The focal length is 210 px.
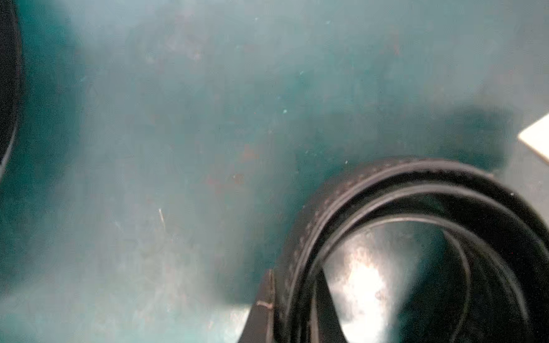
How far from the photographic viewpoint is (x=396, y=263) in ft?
0.334

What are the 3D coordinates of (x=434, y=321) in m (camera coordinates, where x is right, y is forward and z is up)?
(0.080, 0.103, -0.071)

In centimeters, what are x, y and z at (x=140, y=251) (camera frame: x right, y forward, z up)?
(-7.3, 11.7, -4.1)

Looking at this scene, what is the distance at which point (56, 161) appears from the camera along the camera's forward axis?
0.122 metres

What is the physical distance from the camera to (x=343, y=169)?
104 mm

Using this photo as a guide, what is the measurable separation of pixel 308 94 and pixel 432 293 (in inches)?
4.41

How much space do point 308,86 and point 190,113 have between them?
0.207ft

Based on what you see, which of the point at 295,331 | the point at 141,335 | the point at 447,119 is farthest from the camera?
the point at 141,335

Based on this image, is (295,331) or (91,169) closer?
(295,331)

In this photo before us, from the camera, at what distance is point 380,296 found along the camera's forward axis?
0.339 ft

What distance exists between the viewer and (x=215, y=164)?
0.111m

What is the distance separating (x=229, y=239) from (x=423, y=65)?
0.416ft

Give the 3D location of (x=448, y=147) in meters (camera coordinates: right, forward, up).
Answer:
(0.084, 0.098, 0.011)

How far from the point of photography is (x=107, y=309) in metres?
0.120

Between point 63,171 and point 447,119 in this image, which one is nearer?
point 447,119

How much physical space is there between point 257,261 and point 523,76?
153 millimetres

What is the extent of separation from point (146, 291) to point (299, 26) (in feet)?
0.507

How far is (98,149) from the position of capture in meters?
0.119

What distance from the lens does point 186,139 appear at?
0.113 meters

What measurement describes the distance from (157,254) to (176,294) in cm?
2.3

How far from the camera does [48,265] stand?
123mm

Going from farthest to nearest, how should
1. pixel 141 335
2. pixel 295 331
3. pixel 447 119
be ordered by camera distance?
1. pixel 141 335
2. pixel 447 119
3. pixel 295 331
